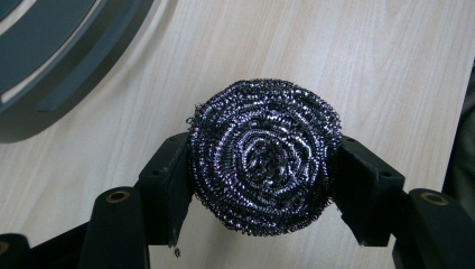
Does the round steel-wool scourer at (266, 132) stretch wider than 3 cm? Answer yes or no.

yes

